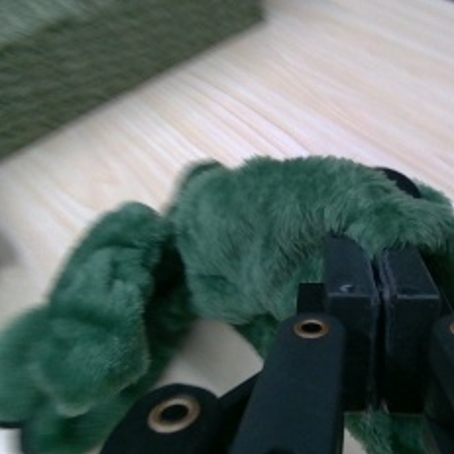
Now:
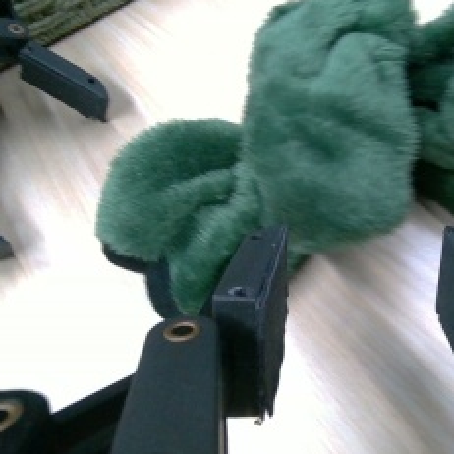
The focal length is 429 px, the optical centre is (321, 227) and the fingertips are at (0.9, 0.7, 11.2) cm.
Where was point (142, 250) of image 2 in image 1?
[12, 414]
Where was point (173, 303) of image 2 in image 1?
[36, 452]
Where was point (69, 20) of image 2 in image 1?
out of view
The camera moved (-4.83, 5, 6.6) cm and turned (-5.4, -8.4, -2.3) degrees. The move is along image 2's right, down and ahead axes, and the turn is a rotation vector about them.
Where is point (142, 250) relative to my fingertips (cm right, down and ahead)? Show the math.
Same point in image 1: (12, 414)
Lens distortion: small
Corrected for the turn = (12, 414) rotated by (5.4, 8.4, 2.3) degrees = (101, 344)
Shift in y = 344 - 250 = 94 px
Pixels from centre = 344 - 227 = 117 px
Depth = (focal length · move down - pixels from centre · move ahead) / shift = (429 · 5 - 117 · 6.6) / 94 = (2145 - 772.2) / 94 = 1372.8 / 94 = 14.6 cm
Right of the camera = (x - centre x) · depth / focal length = (142 - 321) · 14.6 / 429 = -6.1 cm
Down from the camera = (y - centre y) · depth / focal length = (250 - 227) · 14.6 / 429 = 0.8 cm
From the fingertips = (right, down, depth) - fingertips = (-6.1, 0.8, 14.6) - (0.9, 0.7, 11.2) = (-7.0, 0.1, 3.4) cm
Is that point where the fingertips would close? no
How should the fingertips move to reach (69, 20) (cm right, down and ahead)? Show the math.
Same point in image 1: out of view, so can't triangulate
Estimated depth ≈ 26.4 cm
Right of the camera ≈ -15.7 cm
Down from the camera ≈ -12.9 cm
From the fingertips = (right, down, depth) - fingertips = (-15.7, -12.9, 26.4) - (0.9, 0.7, 11.2) = (-16.6, -13.6, 15.2) cm
Is that point where the fingertips would close? no
